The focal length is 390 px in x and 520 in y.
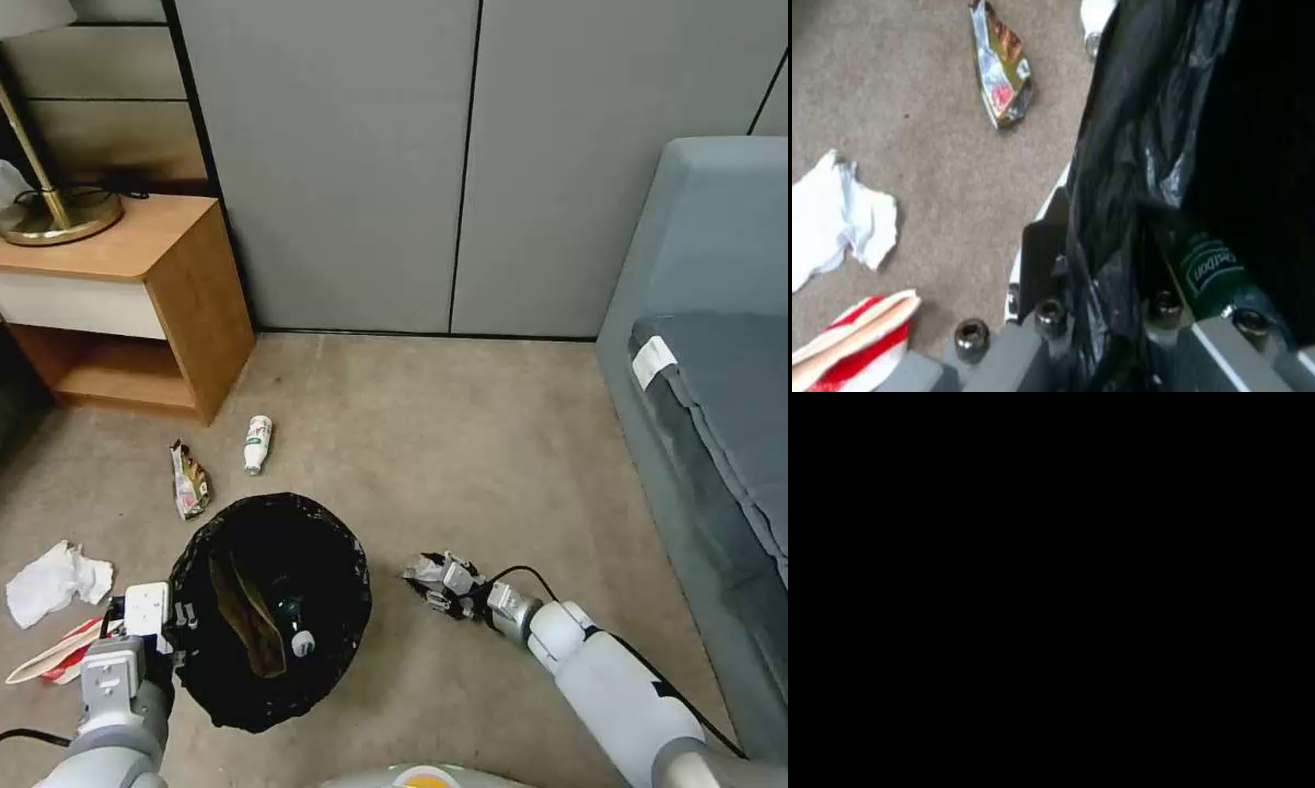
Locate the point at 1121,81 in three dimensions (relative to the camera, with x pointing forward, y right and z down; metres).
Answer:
(0.122, 0.021, -0.026)

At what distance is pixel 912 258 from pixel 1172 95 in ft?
1.205

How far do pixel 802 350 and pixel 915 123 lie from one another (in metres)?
0.267

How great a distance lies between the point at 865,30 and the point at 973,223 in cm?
35.2

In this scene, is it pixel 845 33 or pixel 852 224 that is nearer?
pixel 852 224

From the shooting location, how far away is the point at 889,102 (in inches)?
20.98

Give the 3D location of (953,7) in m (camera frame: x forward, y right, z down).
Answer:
(0.611, -0.160, -0.225)

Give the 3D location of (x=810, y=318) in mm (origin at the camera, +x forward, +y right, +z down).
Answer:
(398, -267, 100)

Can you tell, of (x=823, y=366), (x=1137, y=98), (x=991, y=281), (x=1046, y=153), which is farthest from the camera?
(x=1046, y=153)

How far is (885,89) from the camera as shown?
545 mm

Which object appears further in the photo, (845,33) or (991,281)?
(845,33)

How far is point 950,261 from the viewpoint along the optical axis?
1.362 feet

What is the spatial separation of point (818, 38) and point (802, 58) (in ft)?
0.126

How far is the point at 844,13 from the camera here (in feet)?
2.063

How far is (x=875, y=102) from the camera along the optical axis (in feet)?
1.756

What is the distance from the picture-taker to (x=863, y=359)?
0.352 m

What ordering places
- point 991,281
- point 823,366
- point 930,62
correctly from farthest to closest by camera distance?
1. point 930,62
2. point 991,281
3. point 823,366

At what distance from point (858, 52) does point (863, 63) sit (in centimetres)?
2.3

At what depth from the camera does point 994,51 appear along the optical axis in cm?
53.1

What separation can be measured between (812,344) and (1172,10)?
33.8 centimetres

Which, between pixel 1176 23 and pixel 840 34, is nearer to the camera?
pixel 1176 23

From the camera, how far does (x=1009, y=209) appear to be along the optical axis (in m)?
0.440

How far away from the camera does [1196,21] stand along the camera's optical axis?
0.398ft
